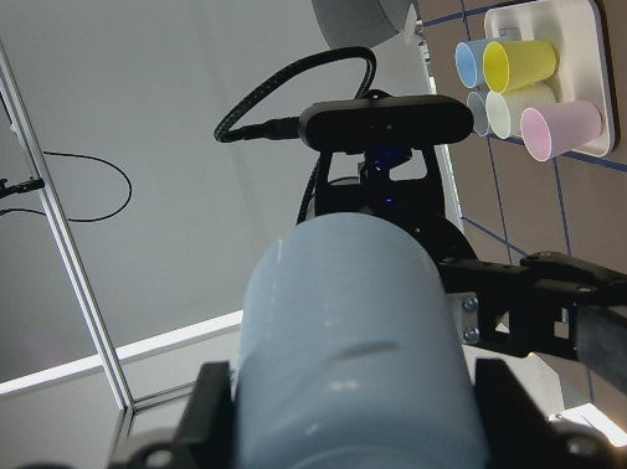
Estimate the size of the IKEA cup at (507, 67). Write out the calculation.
Real size ≈ 10.3 cm
Endpoints: (482, 67), (555, 67)
Size in pixels = 555 - 482 = 73 px
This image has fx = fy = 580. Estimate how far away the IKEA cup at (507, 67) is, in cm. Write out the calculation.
Depth = focal length × real size / size in pixels = 580 × 10.3 / 73 = 81.8 cm
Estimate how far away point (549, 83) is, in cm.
86.8
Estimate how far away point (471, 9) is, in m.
1.066
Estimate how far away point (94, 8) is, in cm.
228.1
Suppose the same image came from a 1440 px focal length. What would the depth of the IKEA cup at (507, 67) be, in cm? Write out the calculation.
Depth = focal length × real size / size in pixels = 1440 × 10.3 / 73 = 203.2 cm
